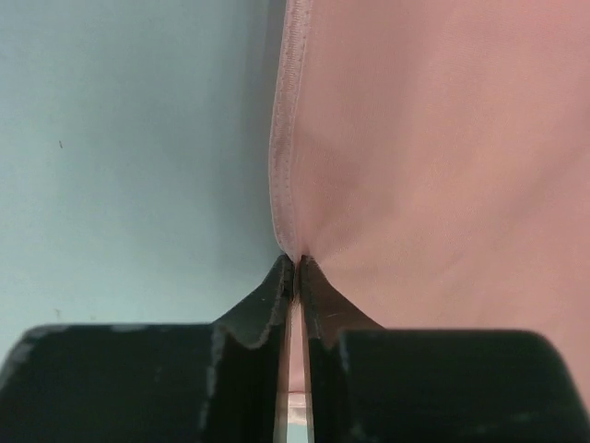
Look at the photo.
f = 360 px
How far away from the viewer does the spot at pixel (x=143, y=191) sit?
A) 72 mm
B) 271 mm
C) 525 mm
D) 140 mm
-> D
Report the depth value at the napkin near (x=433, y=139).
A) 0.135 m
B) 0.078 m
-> A
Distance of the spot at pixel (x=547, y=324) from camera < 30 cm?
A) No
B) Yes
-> B
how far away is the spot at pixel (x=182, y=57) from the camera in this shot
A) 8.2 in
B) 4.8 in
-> B
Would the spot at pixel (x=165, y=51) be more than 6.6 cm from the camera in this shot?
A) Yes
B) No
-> A
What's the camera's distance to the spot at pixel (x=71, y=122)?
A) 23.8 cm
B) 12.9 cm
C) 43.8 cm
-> B
